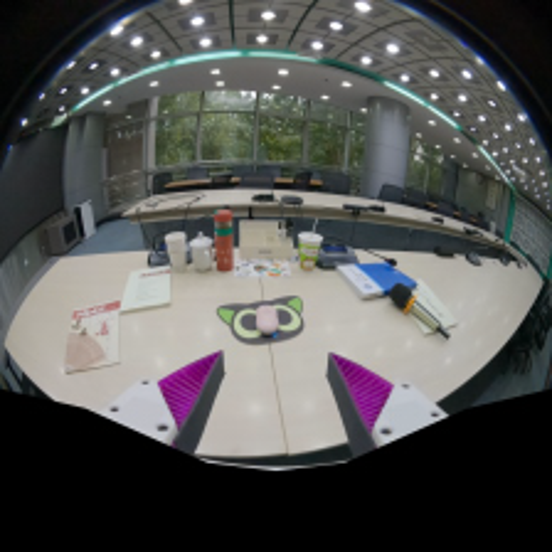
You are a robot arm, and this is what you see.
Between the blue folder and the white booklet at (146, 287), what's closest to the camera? The white booklet, by the look of it.
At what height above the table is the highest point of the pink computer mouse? Its top is 0.036 meters up.
